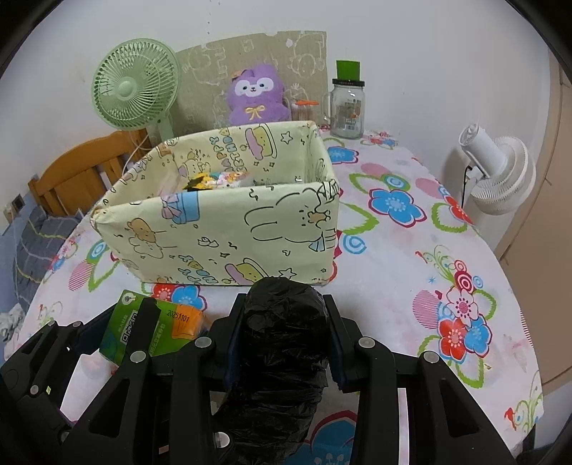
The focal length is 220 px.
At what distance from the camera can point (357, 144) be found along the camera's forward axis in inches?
16.49

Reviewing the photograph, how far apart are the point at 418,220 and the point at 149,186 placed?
32.1 centimetres

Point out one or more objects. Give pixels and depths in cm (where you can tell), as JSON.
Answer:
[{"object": "green lid", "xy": [348, 70], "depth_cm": 33.8}, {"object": "white fan", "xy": [497, 171]}, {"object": "tissue pack", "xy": [157, 327], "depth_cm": 10.7}, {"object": "crumpled black plastic bag", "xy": [282, 343], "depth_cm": 8.3}, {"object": "floral cloth", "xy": [411, 268], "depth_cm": 18.9}, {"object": "pale yellow cartoon-print box", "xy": [222, 232], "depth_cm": 13.8}]

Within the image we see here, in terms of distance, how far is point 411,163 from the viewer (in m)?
0.355

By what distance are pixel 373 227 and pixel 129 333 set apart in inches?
9.65

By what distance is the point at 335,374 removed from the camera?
0.231 ft

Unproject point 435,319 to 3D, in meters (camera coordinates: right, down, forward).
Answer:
(0.130, 0.064, 0.149)

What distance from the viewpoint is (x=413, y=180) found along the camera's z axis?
30.6cm

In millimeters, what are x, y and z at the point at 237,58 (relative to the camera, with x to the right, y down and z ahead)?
(-123, -489, 413)

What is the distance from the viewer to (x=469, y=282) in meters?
0.167

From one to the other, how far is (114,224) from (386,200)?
303mm

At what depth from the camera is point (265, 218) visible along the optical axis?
0.130 m

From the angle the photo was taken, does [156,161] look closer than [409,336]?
No

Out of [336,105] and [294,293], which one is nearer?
[294,293]

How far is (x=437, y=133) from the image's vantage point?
0.521 metres

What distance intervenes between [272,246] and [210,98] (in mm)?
572

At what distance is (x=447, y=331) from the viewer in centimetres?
13.9
